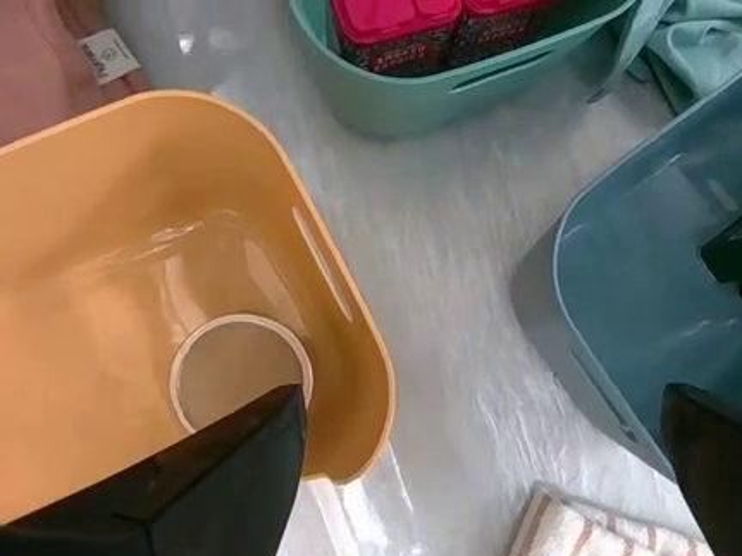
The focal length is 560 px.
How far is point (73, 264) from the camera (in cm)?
32.2
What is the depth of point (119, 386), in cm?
32.7
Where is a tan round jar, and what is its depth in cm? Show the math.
Pixel: (240, 372)
Edge pixels: (170, 383), (304, 349)
Apparent size = sqrt((304 - 170)**2 + (383 - 349)**2) = 138 px
Physical size ~ 5.6 cm
Distance from the camera = focal length * physical size / apparent size = 560 * 5.6 / 138 = 22.7 cm
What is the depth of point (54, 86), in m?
0.290
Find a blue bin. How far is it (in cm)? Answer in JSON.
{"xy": [653, 310], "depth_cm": 39.3}
